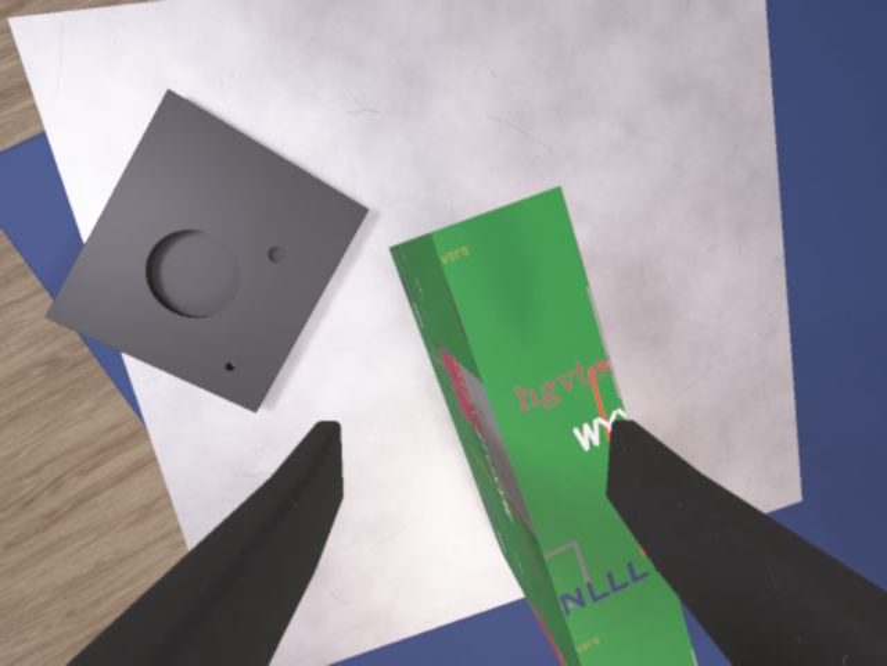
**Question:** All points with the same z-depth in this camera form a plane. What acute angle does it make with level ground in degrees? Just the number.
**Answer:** 14

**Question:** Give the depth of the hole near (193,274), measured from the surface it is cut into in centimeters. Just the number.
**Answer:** 0.9

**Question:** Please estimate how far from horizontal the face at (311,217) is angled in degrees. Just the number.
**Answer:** 0

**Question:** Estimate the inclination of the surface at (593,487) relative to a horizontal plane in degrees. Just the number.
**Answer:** 0

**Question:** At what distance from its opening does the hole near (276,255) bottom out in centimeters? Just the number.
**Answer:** 0.4

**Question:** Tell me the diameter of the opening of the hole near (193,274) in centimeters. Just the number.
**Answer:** 4.6

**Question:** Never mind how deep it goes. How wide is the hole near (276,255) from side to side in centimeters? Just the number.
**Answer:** 0.9

